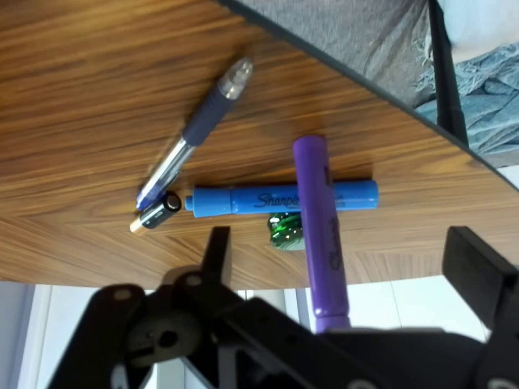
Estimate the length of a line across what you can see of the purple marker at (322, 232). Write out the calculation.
True span ≈ 1.8 cm
Endpoints: (304, 235), (338, 231)
Span in the image = √((338 − 304)² + (235 − 231)²) = 34 px
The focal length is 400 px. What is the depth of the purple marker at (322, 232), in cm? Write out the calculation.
Depth = focal length × true span ÷ span in the image = 400 × 1.8 ÷ 34 = 21.2 cm
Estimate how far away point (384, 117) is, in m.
0.204
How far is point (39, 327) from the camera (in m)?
2.844
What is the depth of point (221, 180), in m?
0.252
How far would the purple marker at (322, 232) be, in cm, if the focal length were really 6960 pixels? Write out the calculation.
Depth = focal length × true span ÷ span in the image = 6960 × 1.8 ÷ 34 = 368.5 cm
